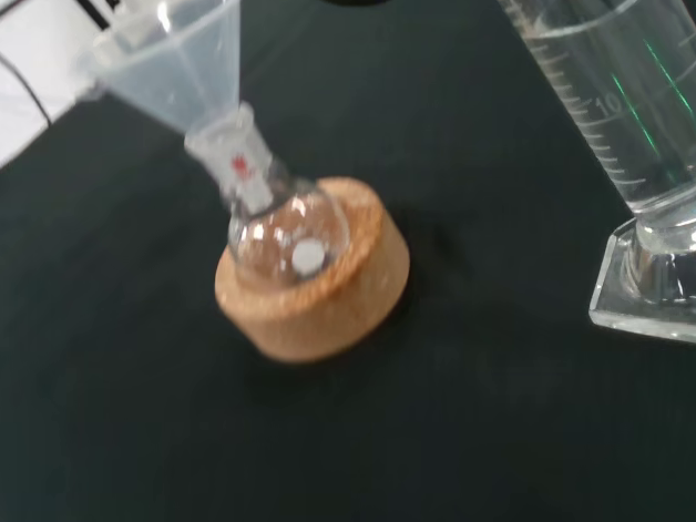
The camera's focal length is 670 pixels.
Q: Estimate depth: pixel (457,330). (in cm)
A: 25.2
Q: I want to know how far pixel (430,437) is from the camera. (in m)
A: 0.227
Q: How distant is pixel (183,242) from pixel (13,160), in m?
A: 0.324
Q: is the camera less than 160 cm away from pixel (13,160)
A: yes
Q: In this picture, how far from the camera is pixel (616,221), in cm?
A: 25.4
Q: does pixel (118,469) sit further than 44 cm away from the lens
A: no
